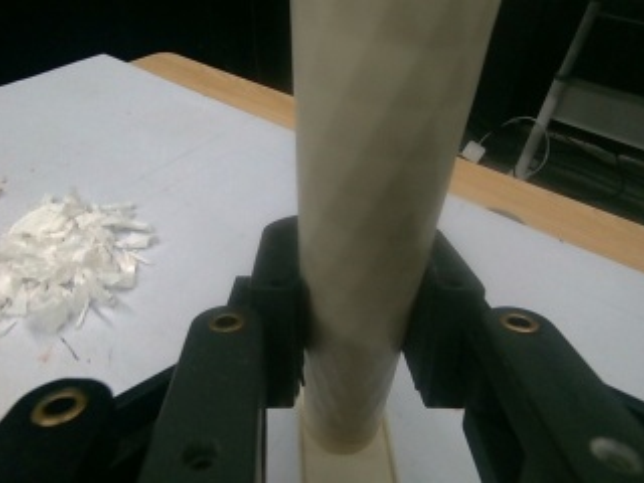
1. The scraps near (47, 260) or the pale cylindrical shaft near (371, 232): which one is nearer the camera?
the pale cylindrical shaft
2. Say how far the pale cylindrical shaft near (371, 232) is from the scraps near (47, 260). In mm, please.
275 millimetres
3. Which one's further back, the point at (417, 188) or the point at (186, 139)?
the point at (186, 139)
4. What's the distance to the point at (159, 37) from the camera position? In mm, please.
1098 millimetres
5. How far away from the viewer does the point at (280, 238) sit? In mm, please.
99 millimetres
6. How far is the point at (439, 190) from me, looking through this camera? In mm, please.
71 millimetres
